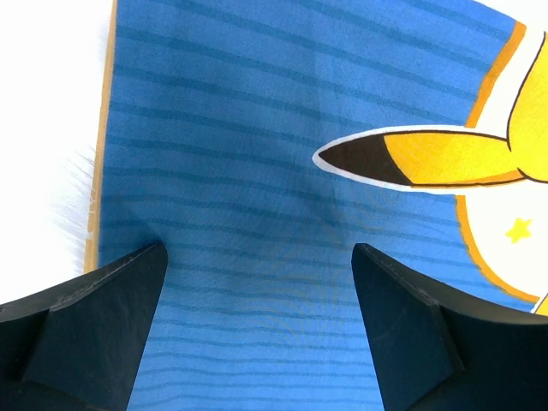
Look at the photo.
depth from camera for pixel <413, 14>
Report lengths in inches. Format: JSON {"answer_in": 4.8}
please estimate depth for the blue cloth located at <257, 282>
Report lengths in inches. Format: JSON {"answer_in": 6.3}
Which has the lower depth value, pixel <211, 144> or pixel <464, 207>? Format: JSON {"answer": "pixel <211, 144>"}
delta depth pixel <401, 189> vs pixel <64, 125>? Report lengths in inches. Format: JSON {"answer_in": 1.4}
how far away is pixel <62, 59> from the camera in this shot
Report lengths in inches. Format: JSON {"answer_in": 4.3}
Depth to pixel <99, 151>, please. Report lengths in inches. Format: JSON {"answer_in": 4.8}
